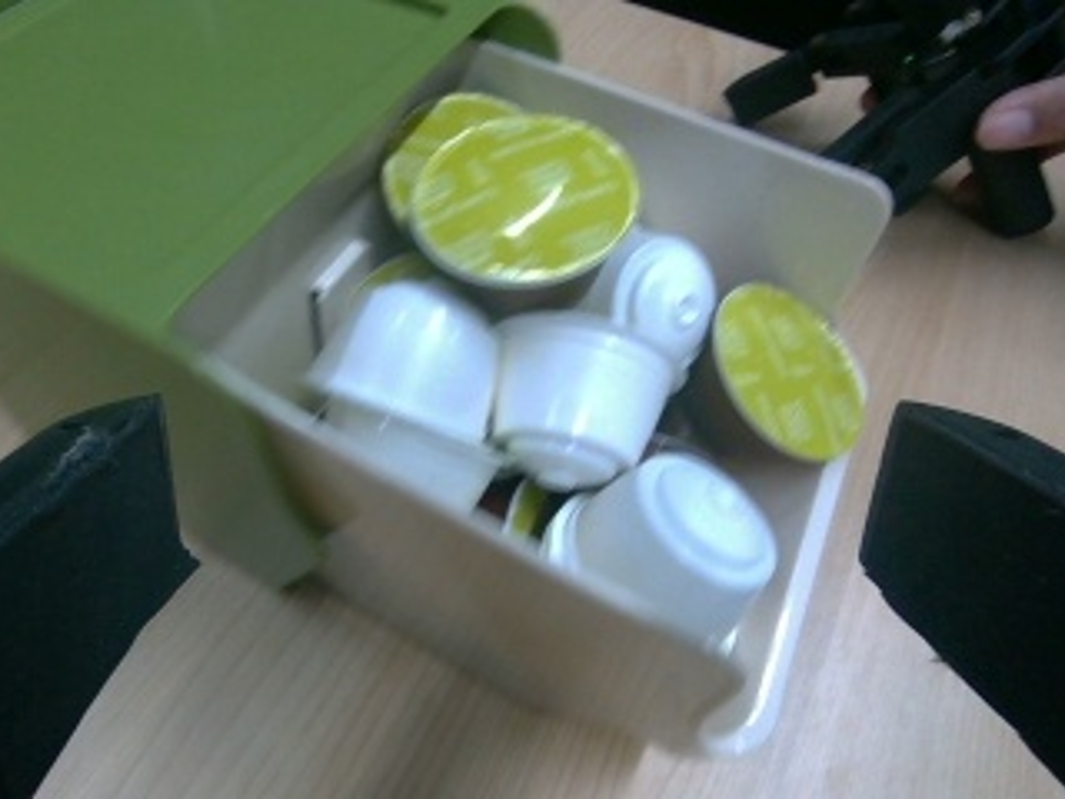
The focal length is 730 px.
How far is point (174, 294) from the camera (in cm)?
13.4
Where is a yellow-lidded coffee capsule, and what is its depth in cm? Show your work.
Position in the image: (787, 371)
Endpoints: (739, 291), (837, 454)
Size in pixels = √((837 - 739)² + (454 - 291)²) = 190 px
Physical size ≈ 5.2 cm
Distance = focal length · physical size / size in pixels = 730 · 5.2 / 190 = 20.0 cm
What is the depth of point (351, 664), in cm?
22.2
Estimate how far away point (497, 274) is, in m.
0.160
